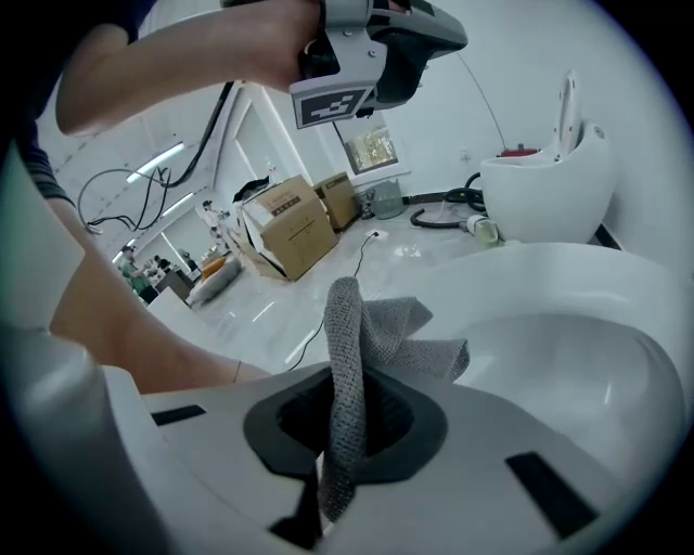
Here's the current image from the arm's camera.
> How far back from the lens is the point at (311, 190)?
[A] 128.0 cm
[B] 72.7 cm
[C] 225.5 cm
A
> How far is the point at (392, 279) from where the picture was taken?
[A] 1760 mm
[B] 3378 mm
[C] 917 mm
C
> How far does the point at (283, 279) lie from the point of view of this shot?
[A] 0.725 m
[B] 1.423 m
B
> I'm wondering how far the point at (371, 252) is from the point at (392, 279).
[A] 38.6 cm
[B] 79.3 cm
A
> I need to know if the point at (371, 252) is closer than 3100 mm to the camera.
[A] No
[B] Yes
B
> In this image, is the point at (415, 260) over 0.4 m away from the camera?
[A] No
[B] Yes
B
